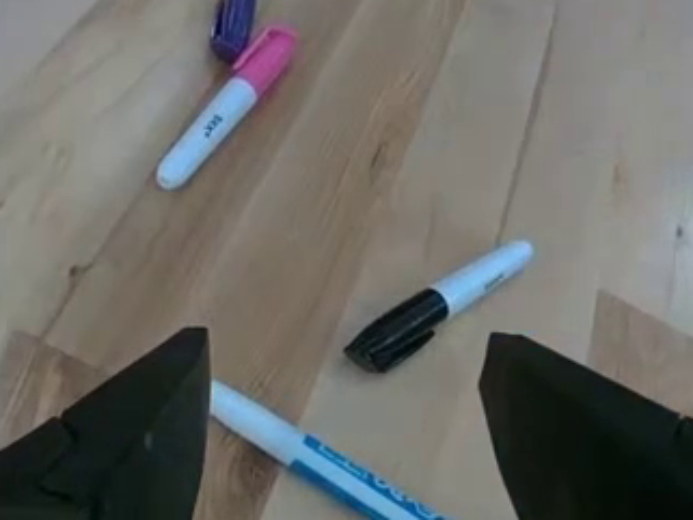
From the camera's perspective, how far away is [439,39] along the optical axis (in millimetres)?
314

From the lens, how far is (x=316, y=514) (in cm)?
19.4

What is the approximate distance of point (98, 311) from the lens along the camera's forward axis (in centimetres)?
19.8

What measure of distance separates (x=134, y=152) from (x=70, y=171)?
0.075 feet

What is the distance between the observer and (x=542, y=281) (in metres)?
0.265

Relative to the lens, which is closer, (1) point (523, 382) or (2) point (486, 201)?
(1) point (523, 382)

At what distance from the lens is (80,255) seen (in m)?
0.205

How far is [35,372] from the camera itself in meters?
0.184

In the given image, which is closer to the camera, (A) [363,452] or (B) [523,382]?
(B) [523,382]

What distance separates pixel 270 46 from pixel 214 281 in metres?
0.097

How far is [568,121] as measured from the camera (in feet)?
1.038

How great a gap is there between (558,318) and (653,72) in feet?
0.560

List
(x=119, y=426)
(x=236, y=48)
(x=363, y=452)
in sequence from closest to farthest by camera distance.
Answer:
(x=119, y=426) → (x=363, y=452) → (x=236, y=48)

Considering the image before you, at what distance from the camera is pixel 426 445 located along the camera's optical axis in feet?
0.709

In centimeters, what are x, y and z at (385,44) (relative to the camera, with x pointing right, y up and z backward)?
(1.6, 9.2, -29.9)

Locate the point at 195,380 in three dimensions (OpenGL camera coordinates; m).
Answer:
(-0.020, -0.016, -0.090)

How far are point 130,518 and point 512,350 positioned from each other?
0.057 m

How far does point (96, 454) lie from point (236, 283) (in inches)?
6.13

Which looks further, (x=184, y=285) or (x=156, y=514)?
(x=184, y=285)

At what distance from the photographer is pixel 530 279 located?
263 mm

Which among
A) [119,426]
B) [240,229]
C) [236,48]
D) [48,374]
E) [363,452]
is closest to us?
[119,426]

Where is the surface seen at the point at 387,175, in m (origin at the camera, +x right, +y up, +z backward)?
(0.015, 0.032, -0.264)

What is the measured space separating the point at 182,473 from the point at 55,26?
0.209m
